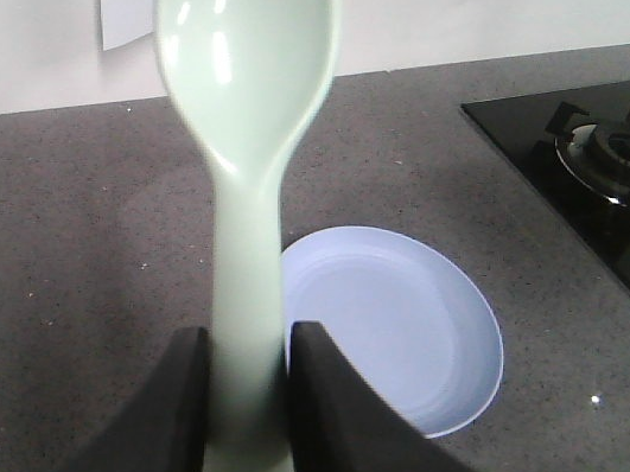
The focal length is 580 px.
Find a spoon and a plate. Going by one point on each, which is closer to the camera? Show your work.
Spoon: at (247, 25), depth ~ 13.1 cm
Plate: at (413, 324), depth ~ 55.5 cm
Compare the depths: 13.1 < 55.5
Closer: spoon
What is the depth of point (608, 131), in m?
0.749
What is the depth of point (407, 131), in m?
0.771
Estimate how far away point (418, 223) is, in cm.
65.7
